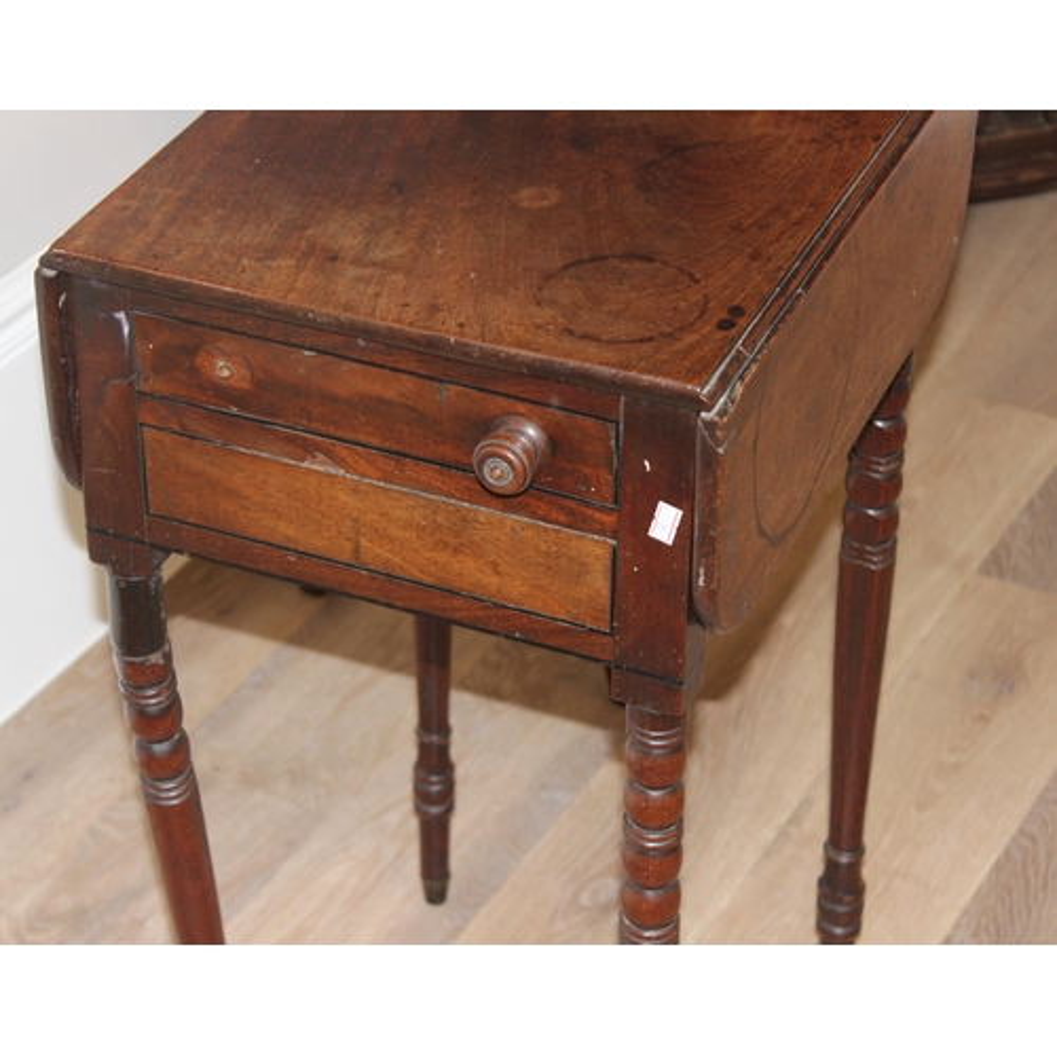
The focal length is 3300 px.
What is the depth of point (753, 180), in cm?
218.1
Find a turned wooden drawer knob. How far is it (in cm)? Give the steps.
Position in the image: (510, 455)
Opposite edges: (489, 489), (533, 423)
Size in the image = √((533 - 489)² + (489 - 423)²) = 79 px
Actual size ≈ 4.8 cm
Distance from the camera = focal length · actual size / size in the image = 3300 · 4.8 / 79 = 200.5 cm
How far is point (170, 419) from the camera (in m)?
2.145
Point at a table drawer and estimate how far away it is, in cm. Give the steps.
Position in the image: (362, 402)
Opposite edges: (138, 347), (612, 461)
Size in the image = √((612 - 138)² + (461 - 347)²) = 488 px
Actual size ≈ 30.7 cm
Distance from the camera = focal length · actual size / size in the image = 3300 · 30.7 / 488 = 207.6 cm
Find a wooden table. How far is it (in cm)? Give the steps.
Position in the image: (508, 411)
Opposite edges: (58, 430), (907, 385)
Size in the image = √((907 - 58)² + (430 - 385)²) = 850 px
Actual size ≈ 54.5 cm
Distance from the camera = focal length · actual size / size in the image = 3300 · 54.5 / 850 = 211.6 cm
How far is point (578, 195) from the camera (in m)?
2.170
